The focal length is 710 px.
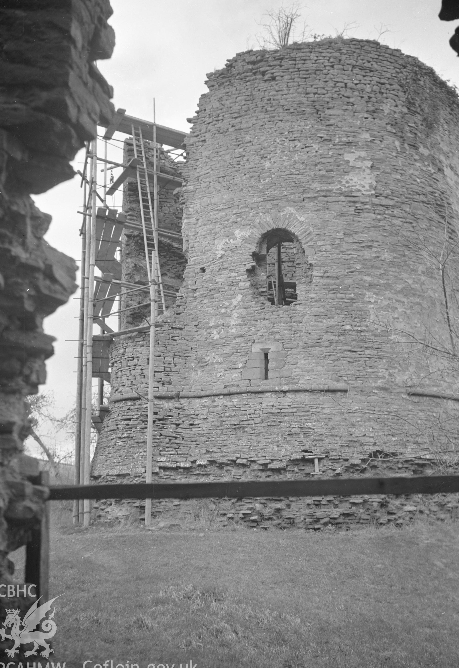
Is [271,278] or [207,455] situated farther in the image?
[271,278]

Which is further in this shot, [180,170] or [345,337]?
[180,170]

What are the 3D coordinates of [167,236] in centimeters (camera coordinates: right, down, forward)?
(-142, -221, 1612)

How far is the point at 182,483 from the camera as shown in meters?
3.54

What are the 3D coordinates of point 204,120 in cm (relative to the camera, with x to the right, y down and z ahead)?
(-50, -432, 1433)

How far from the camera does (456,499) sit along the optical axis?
40.3ft

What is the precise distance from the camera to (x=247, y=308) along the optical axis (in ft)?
42.4

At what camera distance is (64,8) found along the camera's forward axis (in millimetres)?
4305

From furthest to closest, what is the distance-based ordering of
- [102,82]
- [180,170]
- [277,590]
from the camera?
[180,170]
[277,590]
[102,82]

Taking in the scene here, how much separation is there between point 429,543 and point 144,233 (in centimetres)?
805

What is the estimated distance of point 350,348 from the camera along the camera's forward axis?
1255 cm

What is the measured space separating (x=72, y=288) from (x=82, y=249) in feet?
40.2

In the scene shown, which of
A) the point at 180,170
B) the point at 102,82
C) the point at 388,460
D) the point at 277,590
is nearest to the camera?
the point at 102,82

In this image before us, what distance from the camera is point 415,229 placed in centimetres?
1358

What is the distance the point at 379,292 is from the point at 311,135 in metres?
3.33

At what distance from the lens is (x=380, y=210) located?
1340cm

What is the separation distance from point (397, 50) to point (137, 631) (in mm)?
12266

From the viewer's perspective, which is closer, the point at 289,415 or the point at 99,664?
the point at 99,664

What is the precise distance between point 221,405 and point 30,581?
29.8 feet

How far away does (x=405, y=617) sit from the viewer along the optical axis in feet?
25.4

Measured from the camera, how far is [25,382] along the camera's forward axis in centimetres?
435

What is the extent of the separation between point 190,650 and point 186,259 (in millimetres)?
10001

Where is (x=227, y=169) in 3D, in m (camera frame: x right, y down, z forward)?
(-0.05, -3.22, 13.83)
